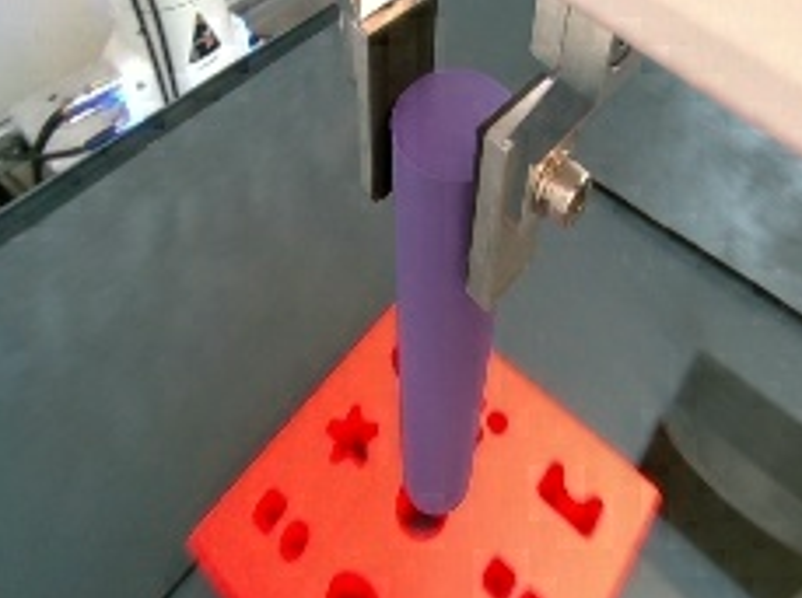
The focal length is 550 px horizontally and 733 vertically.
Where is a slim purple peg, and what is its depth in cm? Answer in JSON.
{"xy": [443, 333], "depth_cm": 15.9}
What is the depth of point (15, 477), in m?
0.344
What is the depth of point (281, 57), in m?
0.447
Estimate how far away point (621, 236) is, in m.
0.576
